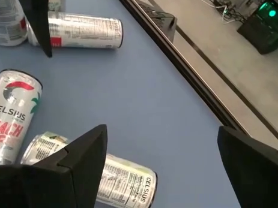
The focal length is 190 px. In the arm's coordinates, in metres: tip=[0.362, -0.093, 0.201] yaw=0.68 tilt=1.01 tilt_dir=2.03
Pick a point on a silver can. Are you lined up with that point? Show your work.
Silver can: at (110, 171)
Where the gripper would land if it went straight down: (116, 184)
Gap right in the picture ≈ -0.009 m
Gap up in the picture ≈ 0.014 m
Picture right, in the arm's axes = (cos(yaw), sin(yaw)) = (cos(0.68), sin(0.68)) = (0.778, 0.629)
Picture up, in the arm's axes = (-sin(yaw), cos(yaw)) = (-0.629, 0.778)
Move = gap right · picture right + gap up · picture up = -0.009 · (0.778, 0.629) + 0.014 · (-0.629, 0.778) = (-0.016, 0.005) m
Goal = tip + move = (0.362, -0.093) + (-0.016, 0.005) = (0.346, -0.088) m
Distance to move = √((-0.016)² + 0.005²) = 0.017 m
Lined up (within 0.02 m)? 0.017 < 0.02, so yes
